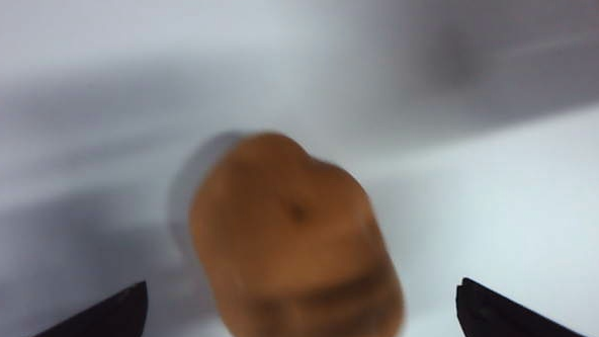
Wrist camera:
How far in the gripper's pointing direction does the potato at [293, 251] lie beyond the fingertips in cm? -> Around 3.1 centimeters to go.
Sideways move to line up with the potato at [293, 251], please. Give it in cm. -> About 0.4 centimeters to the left.
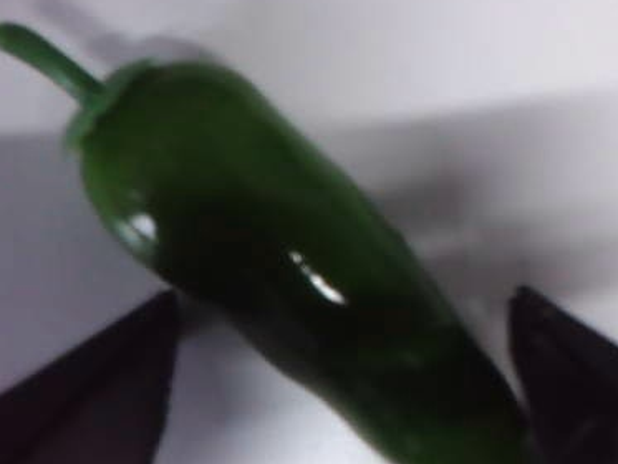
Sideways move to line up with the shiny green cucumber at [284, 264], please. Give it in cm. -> About 0.9 centimeters to the left.
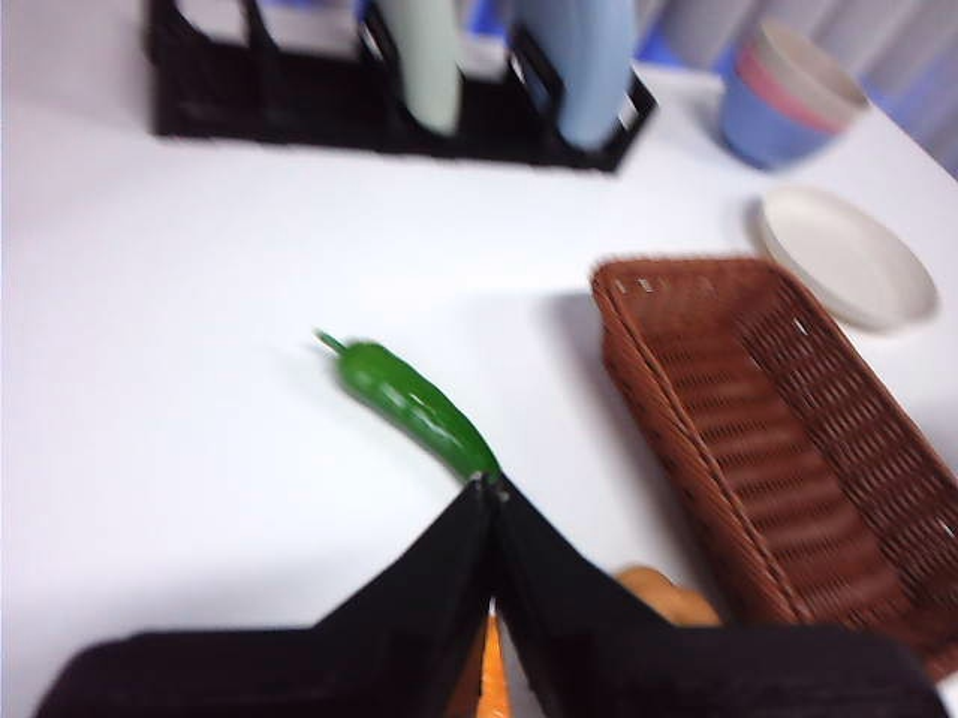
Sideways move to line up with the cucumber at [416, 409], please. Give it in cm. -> About 4.0 centimeters to the left.
